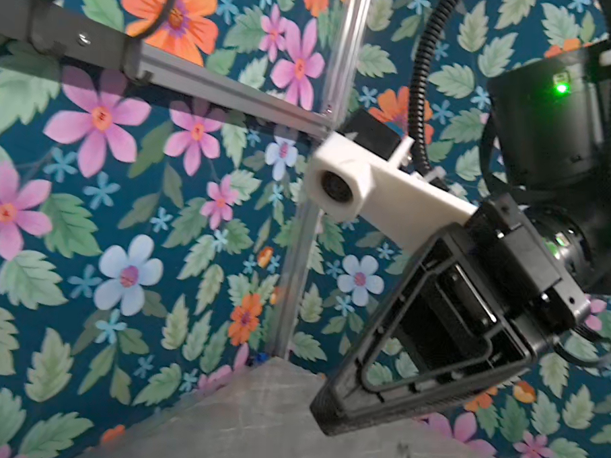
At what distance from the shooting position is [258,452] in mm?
578

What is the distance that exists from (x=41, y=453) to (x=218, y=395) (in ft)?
0.726

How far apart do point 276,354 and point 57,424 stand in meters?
0.404

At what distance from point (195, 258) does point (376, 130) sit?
45.3 cm

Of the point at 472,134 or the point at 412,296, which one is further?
the point at 472,134

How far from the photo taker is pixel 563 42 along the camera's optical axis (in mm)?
643

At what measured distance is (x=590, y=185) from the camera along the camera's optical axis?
225 mm

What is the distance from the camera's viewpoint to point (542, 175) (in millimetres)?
229

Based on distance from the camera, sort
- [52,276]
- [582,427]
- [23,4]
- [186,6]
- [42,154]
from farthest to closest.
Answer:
[582,427]
[186,6]
[52,276]
[42,154]
[23,4]

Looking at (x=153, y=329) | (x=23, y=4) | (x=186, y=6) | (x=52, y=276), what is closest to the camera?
(x=23, y=4)

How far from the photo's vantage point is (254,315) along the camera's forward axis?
0.805 meters

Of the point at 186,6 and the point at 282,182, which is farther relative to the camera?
the point at 282,182

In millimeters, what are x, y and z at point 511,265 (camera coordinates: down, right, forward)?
(15, 87, 176)

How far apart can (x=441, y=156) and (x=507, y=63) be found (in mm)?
168

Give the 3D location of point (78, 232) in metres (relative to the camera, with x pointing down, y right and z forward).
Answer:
(0.006, -0.210, 0.493)

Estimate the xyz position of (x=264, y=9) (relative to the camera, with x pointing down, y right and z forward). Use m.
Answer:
(-0.257, -0.044, 0.617)

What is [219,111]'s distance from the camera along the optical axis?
0.608 meters

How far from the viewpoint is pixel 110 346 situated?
0.559 m

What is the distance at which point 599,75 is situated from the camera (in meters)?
0.217

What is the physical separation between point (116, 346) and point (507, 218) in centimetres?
50.2

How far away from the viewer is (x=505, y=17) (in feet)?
2.246

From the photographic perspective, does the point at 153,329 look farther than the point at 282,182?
No

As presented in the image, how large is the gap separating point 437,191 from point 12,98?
1.166ft
